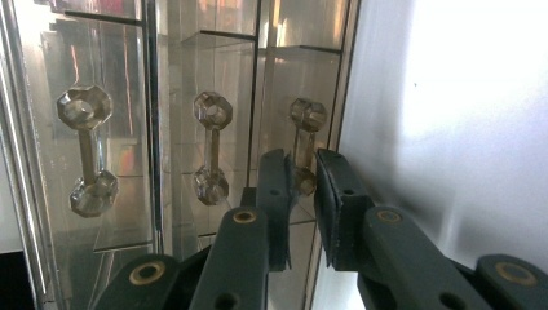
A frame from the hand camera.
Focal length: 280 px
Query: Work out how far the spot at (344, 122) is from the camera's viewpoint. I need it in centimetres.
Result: Around 11.3 cm
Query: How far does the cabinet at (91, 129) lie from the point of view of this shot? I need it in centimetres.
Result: Around 7.5 cm
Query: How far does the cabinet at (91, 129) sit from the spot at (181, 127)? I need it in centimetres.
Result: Around 2.5 cm
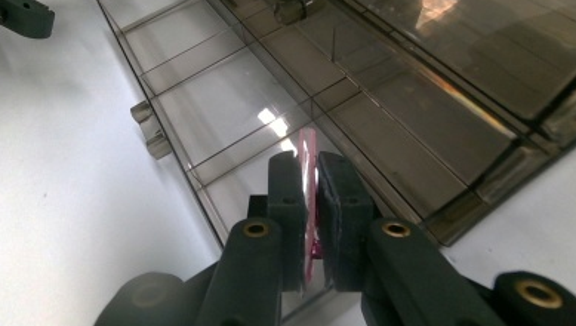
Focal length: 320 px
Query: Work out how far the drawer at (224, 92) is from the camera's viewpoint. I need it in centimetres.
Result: Around 18.6 cm
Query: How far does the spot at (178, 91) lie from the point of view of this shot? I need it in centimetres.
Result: Around 19.0 cm
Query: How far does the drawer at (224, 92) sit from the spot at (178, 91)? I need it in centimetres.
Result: Around 2.9 cm
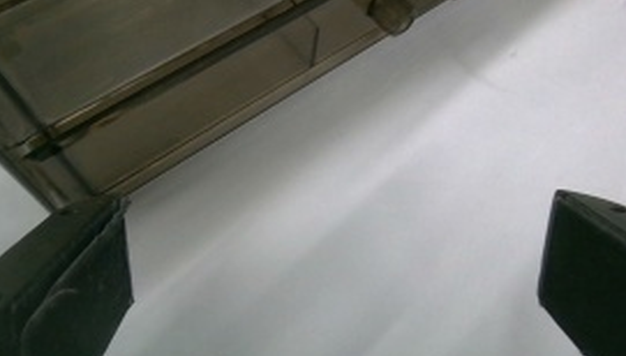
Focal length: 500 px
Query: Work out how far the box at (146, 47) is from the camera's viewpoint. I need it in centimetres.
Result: Around 10.0 cm
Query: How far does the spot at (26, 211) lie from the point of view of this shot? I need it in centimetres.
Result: Around 12.9 cm
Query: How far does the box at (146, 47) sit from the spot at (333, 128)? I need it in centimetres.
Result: Around 6.4 cm
